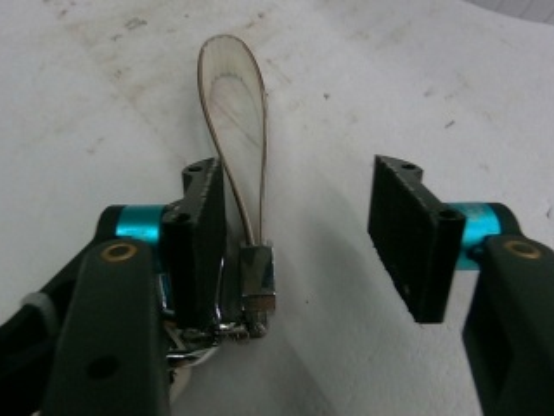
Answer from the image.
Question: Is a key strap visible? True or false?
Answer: true

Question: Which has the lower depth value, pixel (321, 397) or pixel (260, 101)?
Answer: pixel (321, 397)

